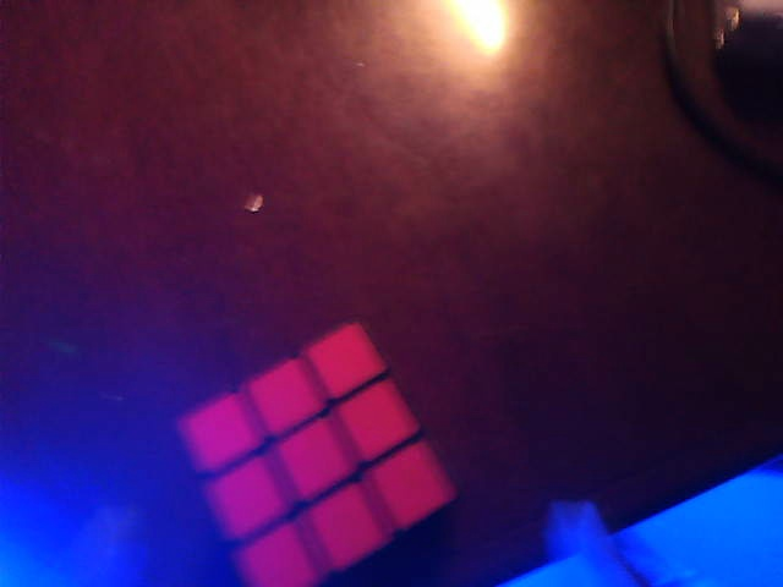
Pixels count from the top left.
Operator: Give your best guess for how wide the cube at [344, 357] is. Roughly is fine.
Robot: 0.02 m.
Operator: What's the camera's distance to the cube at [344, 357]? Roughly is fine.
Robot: 0.16 m.
